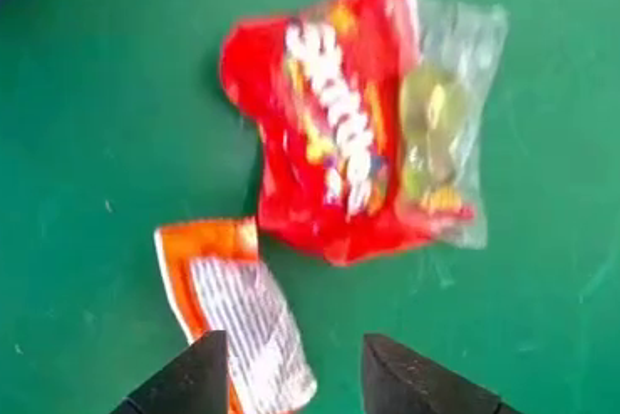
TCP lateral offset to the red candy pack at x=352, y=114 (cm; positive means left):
-2
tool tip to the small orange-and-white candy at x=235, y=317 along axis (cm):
5
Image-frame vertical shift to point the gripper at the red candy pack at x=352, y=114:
up
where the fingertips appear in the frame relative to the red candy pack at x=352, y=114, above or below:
below
